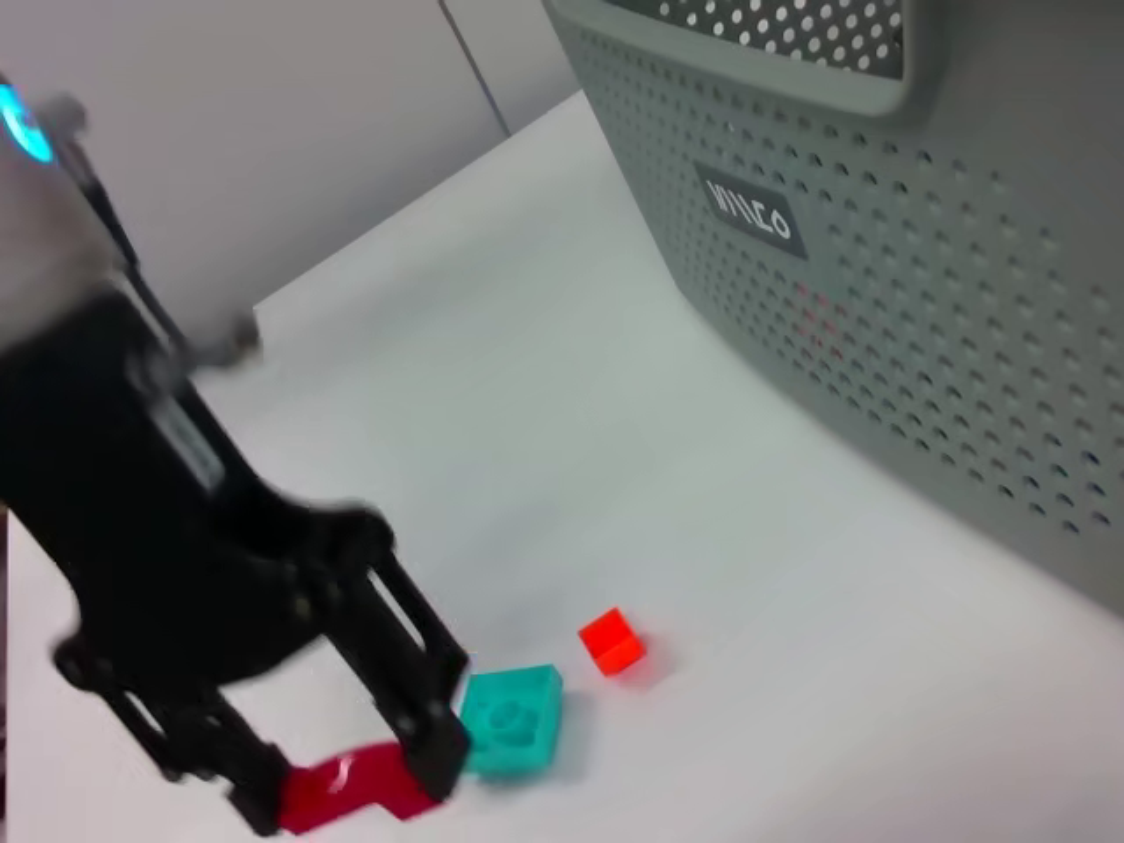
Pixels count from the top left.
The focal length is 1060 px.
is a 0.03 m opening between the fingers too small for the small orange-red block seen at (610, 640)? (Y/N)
N.
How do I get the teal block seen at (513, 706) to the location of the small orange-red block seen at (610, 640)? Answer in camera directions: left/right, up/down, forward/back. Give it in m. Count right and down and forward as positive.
0.030, -0.021, -0.002
